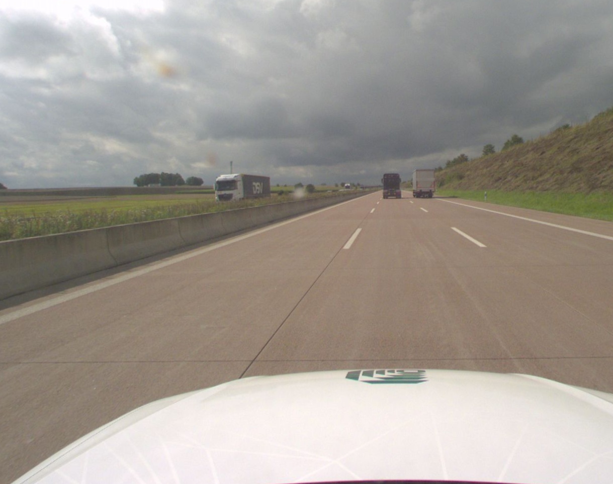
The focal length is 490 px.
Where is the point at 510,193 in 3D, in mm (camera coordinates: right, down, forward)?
(22851, -5223, 51362)

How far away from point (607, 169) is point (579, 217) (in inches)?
691

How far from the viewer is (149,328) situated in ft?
19.4

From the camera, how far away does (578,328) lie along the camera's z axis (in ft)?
16.0

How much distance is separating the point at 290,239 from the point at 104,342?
31.7 ft

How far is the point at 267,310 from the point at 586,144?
167 ft

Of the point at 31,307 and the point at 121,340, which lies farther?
the point at 31,307

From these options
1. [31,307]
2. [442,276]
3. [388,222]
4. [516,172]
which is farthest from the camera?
[516,172]

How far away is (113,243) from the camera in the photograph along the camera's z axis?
11.3 m

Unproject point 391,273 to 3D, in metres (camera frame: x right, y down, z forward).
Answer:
(1.56, 0.53, 8.59)

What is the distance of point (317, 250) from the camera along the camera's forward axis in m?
12.0

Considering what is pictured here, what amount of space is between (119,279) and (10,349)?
376cm

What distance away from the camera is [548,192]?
39.9 m

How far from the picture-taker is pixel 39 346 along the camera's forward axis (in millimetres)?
5457

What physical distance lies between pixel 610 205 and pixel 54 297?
91.2ft

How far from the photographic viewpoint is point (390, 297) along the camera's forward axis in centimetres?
676

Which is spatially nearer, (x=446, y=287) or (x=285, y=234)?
(x=446, y=287)

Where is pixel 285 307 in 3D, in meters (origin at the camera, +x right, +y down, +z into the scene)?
(-0.21, 0.82, 6.54)

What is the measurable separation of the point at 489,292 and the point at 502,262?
2773 mm

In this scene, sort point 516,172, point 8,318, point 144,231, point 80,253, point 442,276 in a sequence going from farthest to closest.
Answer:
point 516,172 > point 144,231 > point 80,253 > point 442,276 > point 8,318

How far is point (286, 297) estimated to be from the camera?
7.11m

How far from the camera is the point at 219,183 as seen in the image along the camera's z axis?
2332 inches

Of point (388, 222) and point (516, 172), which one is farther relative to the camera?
point (516, 172)
